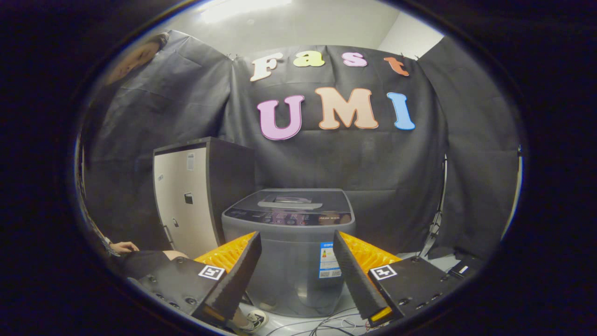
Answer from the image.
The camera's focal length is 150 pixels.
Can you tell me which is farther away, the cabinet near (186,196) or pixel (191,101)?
pixel (191,101)

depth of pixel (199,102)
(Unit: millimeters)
approx. 702 mm

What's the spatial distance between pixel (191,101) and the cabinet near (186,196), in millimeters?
approx. 737 mm

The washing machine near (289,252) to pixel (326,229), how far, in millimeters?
approx. 126 mm

